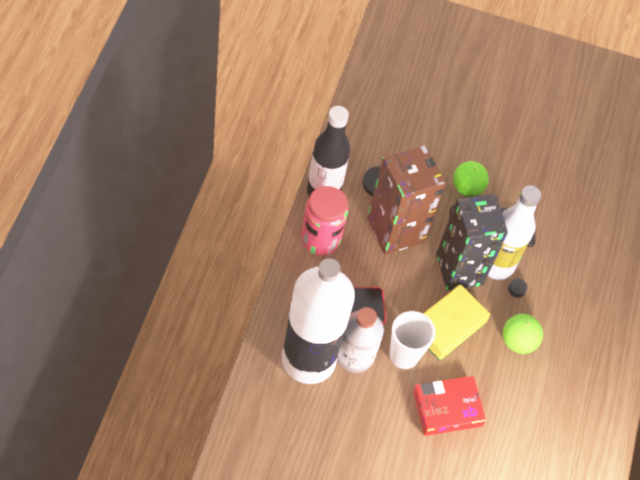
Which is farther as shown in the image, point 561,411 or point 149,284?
point 149,284

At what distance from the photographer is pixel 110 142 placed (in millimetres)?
2057

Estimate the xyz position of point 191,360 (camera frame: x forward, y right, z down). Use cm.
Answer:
(284.6, -30.0, 28.1)

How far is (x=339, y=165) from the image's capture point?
2012 mm

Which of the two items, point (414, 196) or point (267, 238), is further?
point (267, 238)

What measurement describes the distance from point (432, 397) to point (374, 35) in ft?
2.447

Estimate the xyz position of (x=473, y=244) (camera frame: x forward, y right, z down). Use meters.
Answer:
(1.923, 0.242, 0.007)

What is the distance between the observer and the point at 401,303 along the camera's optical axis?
80.19 inches

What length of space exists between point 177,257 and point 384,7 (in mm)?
925

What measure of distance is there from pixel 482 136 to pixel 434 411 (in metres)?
0.562

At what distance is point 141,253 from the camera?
2.602 meters

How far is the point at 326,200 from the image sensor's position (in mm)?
1974

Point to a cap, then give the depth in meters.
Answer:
(517, 288), 2.057 meters

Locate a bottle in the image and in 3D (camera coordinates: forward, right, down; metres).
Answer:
(360, 340), at (1.875, 0.062, 0.154)

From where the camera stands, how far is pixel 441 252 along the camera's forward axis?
2.055 meters

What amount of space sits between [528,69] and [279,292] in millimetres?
679

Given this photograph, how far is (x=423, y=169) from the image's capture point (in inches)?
76.37

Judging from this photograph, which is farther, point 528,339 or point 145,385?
point 145,385

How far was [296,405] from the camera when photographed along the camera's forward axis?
192.9cm
